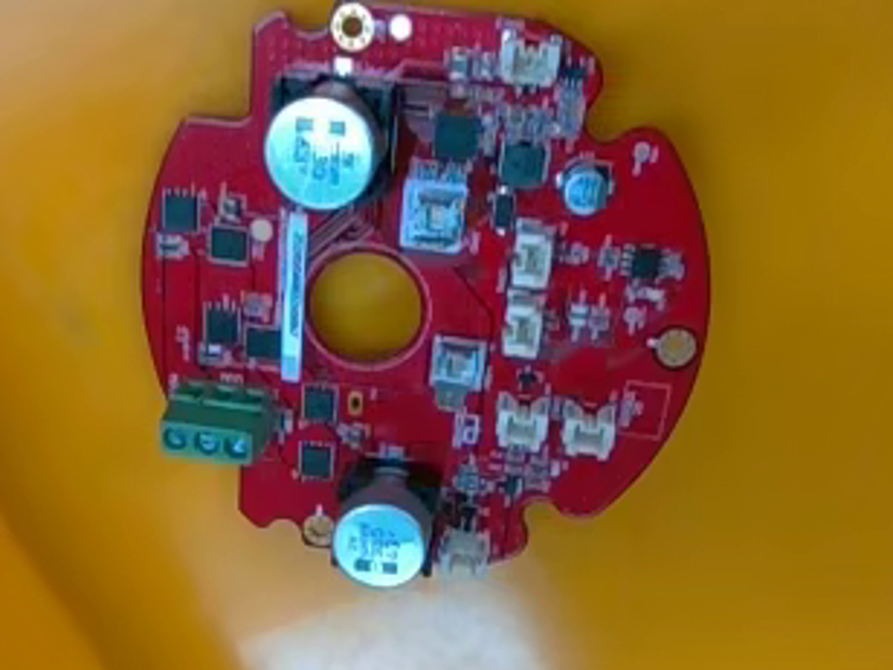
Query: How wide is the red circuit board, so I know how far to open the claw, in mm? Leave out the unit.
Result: 90
